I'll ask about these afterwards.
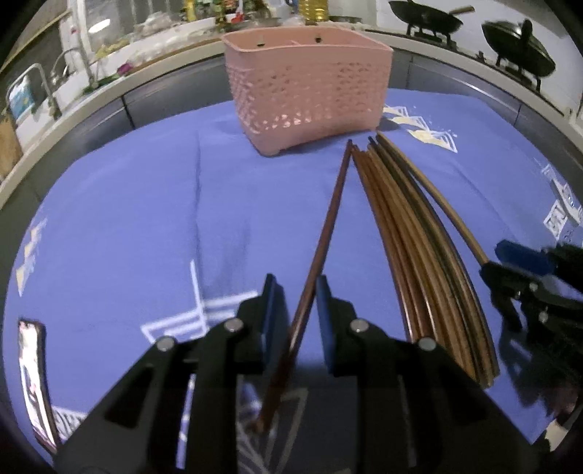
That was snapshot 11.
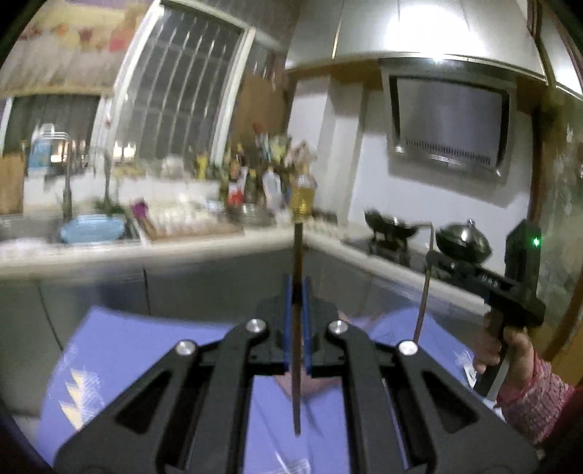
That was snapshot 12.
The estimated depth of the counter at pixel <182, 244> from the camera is 66.6 centimetres.
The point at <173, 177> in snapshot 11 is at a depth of 19.8 centimetres.
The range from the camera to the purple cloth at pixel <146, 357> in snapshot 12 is 32.0 centimetres.
